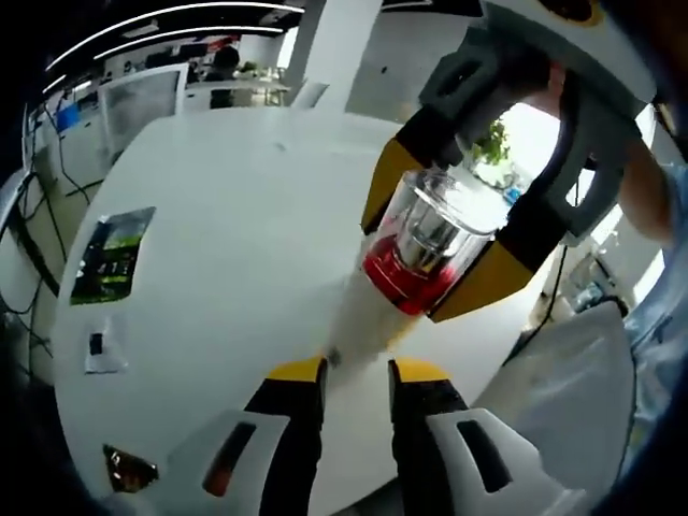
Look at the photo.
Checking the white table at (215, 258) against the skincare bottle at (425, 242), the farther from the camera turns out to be the white table.
